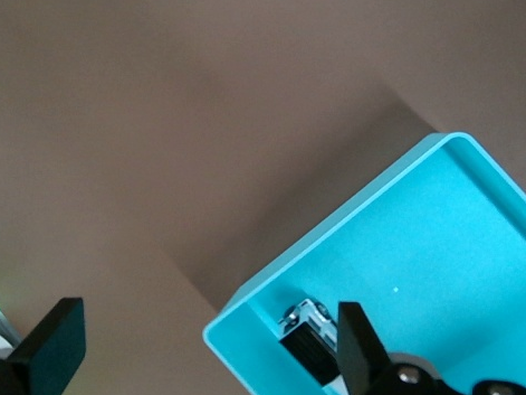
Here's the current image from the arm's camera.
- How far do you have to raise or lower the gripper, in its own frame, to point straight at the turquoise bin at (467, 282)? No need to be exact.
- It's 11 cm down.
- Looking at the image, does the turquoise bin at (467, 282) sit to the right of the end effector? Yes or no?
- Yes.
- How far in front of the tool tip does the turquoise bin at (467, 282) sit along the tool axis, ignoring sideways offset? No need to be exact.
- About 29 cm along the axis.
